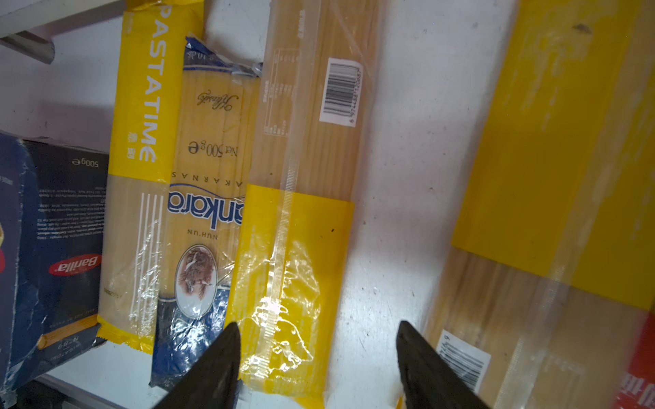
Looking at this photo, is the dark blue bag at pixel column 49, row 273 farther from the camera than point column 416, row 164? Answer yes or no.
Yes.
Camera-to-PASTATIME bag at pixel column 142, row 124 range, in centimeters? Reply in plain English.
The camera sees the PASTATIME bag at pixel column 142, row 124 at a depth of 20.0 cm.
what depth is the desk at pixel column 397, row 141 at
Report lengths in centimeters. Reply in plain English.
Relative to the camera, the desk at pixel column 397, row 141 sits at a depth of 16.6 cm.
